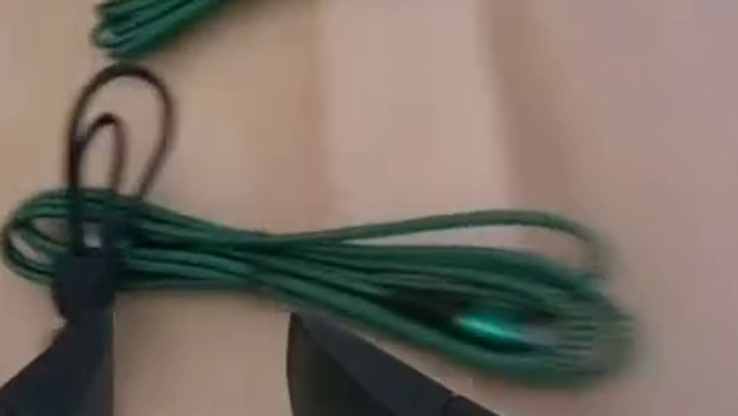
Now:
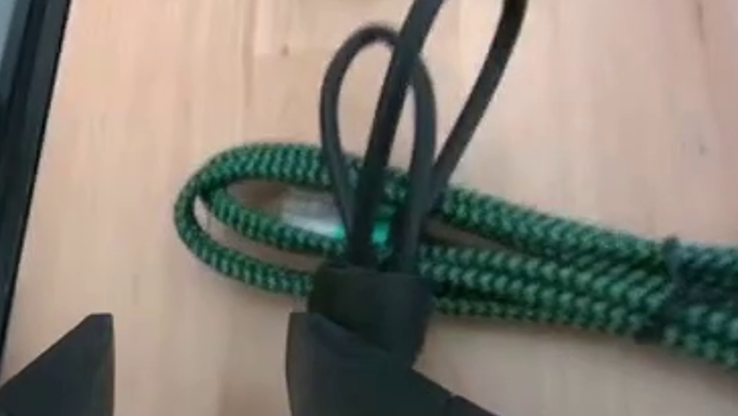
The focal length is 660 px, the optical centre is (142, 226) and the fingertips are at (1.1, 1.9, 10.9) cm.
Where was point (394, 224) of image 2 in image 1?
[101, 232]
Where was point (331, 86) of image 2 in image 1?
[75, 146]
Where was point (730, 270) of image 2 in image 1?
[291, 246]
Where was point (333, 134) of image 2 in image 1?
[73, 178]
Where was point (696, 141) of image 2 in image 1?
[295, 171]
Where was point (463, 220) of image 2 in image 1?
[156, 229]
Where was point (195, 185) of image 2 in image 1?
[10, 222]
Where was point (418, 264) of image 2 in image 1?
[128, 259]
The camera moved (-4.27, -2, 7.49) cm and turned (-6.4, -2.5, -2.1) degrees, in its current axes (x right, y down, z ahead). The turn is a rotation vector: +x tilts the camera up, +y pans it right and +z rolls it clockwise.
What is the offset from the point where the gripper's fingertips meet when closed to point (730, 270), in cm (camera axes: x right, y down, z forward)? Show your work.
Match in image 1: (291, 246)
Lens distortion: small
Corrected for the turn = (291, 246) rotated by (6.4, 2.5, 2.1) degrees = (323, 178)
Disparity in x = 323 − 730 = -407 px
Pixels from centre = 323 − 142 = 181 px
Depth = (focal length × move right − pixels from centre × move ahead) ÷ disparity = (660 × (-4.27) − 181 × 7.49) ÷ (-407) = (-2818.2 − 1355.69) ÷ (-407) = -4173.89 ÷ (-407) = 10.3 cm
Right of the camera = (x − centre x) × depth ÷ focal length = (730 − 142) × 10.3 ÷ 660 = 9.2 cm
Down from the camera = (y − centre y) × depth ÷ focal length = (270 − 226) × 10.3 ÷ 660 = 0.7 cm
Offset = (right, down, depth) − fingertips = (9.2, 0.7, 10.3) − (1.1, 1.9, 10.9) = (8.1, -1.2, -0.6) cm
Is that point where the fingertips would close? no
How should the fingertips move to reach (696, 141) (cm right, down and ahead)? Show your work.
Match in image 1: (295, 171)
Lens distortion: small
Corrected for the turn = (295, 171) rotated by (6.4, 2.5, 2.1) degrees = (332, 101)
Disparity in x = 332 − 696 = -364 px
Pixels from centre = 332 − 142 = 190 px
Depth = (focal length × move right − pixels from centre × move ahead) ÷ disparity = (660 × (-4.27) − 190 × 7.49) ÷ (-364) = (-2818.2 − 1423.1) ÷ (-364) = -4241.3 ÷ (-364) = 11.7 cm
Right of the camera ≈ 10.0 cm
Down from the camera ≈ -1.5 cm
Offset = (right, down, depth) − fingertips = (10.0, -1.5, 11.7) − (1.1, 1.9, 10.9) = (8.9, -3.4, 0.8) cm
Is that point where the fingertips would close? no
